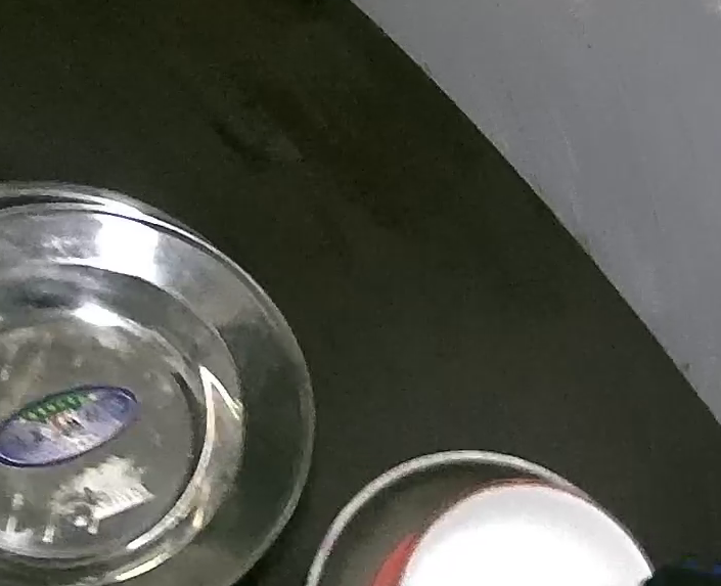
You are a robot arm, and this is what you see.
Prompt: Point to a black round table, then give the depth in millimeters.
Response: x=472, y=214, 407 millimeters

